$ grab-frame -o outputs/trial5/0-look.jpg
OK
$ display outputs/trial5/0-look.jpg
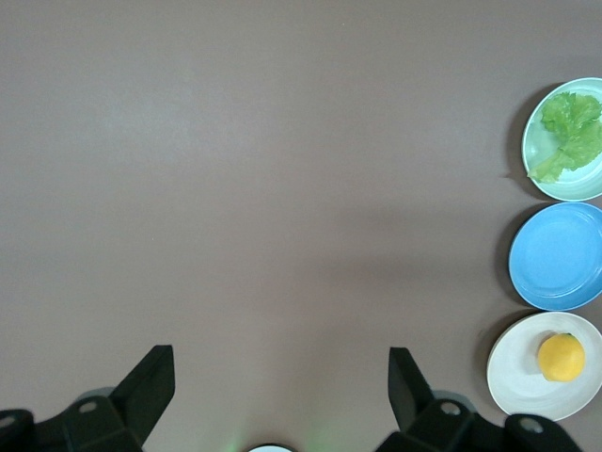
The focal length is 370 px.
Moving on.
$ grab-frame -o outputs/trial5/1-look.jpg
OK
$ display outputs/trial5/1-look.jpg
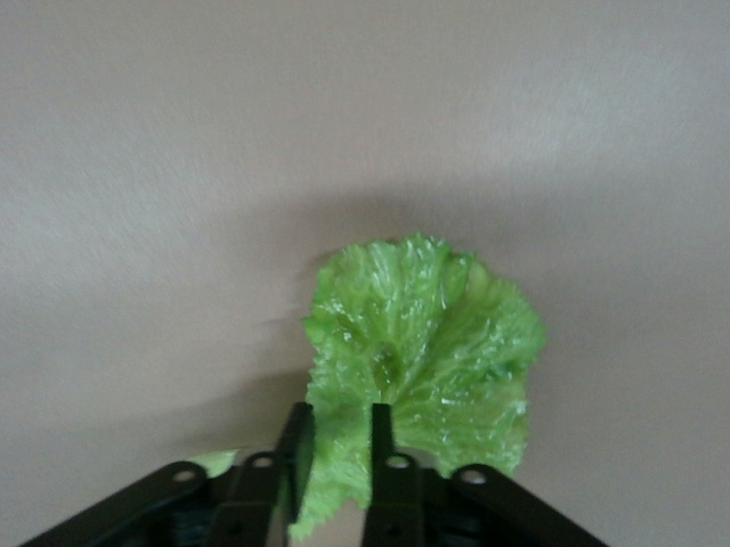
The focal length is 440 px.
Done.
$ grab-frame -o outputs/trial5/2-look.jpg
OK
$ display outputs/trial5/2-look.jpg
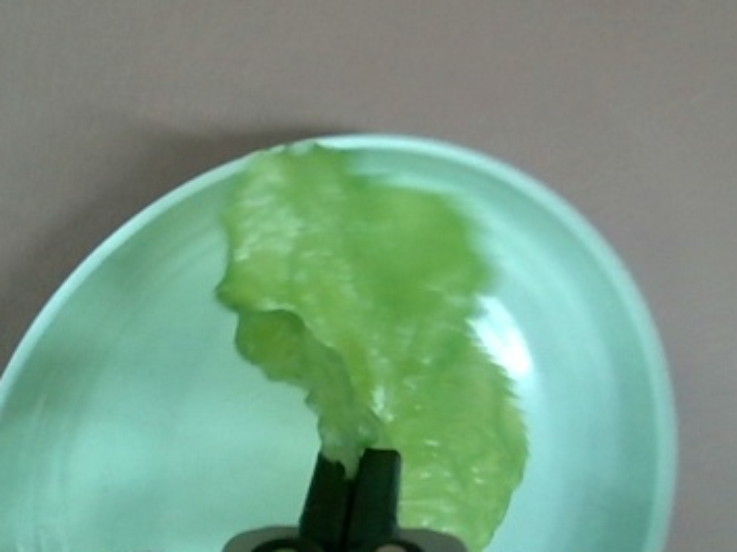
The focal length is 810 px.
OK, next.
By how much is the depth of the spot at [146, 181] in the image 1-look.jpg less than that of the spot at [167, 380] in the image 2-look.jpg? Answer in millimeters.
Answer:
40
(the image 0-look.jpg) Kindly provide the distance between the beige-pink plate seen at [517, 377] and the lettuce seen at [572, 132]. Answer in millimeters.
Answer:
457
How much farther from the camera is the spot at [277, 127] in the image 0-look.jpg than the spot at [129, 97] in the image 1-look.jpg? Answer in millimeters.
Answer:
431
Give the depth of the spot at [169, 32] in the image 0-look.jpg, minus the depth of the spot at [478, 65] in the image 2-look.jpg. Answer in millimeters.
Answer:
328
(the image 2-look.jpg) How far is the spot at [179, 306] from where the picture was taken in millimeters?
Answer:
209
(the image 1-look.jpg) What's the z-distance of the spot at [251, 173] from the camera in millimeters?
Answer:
178
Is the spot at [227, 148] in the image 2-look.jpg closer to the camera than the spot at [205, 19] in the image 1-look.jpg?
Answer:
no
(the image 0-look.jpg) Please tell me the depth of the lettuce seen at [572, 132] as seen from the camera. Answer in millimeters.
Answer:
603
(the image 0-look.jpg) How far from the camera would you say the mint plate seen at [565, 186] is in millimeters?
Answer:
625
